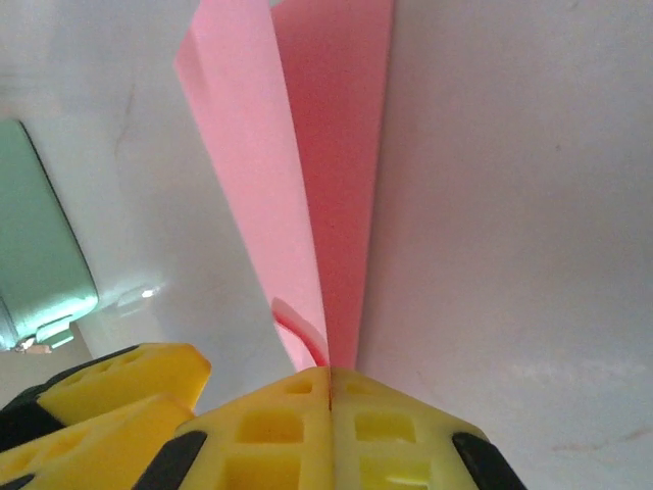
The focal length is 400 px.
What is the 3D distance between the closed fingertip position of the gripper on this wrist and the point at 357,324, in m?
0.064

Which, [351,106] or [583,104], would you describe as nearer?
[583,104]

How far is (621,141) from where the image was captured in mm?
84

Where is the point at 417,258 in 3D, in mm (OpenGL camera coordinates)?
(30, -4, -129)

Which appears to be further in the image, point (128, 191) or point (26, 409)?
point (128, 191)

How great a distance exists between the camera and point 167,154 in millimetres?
222

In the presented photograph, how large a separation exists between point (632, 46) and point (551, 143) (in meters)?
0.022

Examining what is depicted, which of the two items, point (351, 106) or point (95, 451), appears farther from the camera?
point (351, 106)

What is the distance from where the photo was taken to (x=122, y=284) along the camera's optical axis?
35.9 cm

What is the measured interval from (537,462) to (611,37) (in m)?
0.118

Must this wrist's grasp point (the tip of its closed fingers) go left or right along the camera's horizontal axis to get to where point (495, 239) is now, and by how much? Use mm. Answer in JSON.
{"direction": "right", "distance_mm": 45}

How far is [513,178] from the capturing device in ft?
0.332

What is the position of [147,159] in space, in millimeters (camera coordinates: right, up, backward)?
(-107, 52, -242)

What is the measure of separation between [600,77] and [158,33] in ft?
0.609

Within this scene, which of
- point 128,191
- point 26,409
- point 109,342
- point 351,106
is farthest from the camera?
point 109,342

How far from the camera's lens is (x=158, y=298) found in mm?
307

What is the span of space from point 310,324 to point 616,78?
13.6cm

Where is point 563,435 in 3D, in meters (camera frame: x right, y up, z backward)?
(0.069, -0.055, -0.114)

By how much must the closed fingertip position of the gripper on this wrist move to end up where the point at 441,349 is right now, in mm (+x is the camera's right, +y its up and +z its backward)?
(38, -2, -41)

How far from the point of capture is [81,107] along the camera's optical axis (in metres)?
0.289

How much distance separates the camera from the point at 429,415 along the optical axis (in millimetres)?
69

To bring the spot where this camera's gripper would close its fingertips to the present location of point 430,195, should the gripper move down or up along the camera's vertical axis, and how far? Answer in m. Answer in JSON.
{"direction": "up", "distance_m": 0.048}

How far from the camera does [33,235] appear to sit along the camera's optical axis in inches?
15.62

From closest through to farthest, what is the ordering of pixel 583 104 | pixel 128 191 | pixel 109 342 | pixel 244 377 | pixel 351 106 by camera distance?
pixel 583 104 < pixel 351 106 < pixel 244 377 < pixel 128 191 < pixel 109 342

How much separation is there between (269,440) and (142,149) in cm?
21.8

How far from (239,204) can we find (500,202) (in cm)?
12.0

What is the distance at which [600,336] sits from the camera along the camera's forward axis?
0.099m
